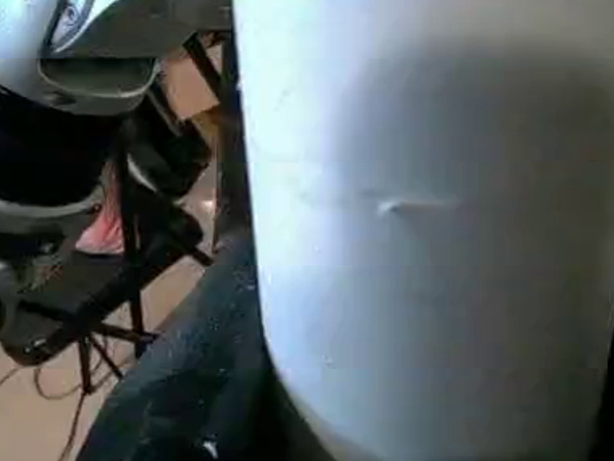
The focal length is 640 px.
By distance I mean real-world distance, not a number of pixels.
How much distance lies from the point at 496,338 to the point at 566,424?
17 mm

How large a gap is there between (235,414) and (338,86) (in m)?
0.04

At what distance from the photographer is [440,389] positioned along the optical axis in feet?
0.21

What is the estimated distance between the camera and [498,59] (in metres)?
0.05

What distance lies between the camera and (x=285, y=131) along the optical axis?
0.06 meters

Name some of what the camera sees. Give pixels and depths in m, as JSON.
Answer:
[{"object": "tube", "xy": [446, 149], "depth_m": 0.054}]

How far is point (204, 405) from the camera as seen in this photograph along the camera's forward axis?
0.07 metres

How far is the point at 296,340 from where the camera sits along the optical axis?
0.07 meters

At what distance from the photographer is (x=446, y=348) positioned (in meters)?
0.06

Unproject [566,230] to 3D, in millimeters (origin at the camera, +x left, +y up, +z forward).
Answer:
(-25, 0, 58)

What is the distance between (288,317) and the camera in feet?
0.23

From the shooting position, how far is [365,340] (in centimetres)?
6.3

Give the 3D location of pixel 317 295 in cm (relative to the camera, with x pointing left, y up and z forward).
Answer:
(-0.1, -0.6, 6.4)
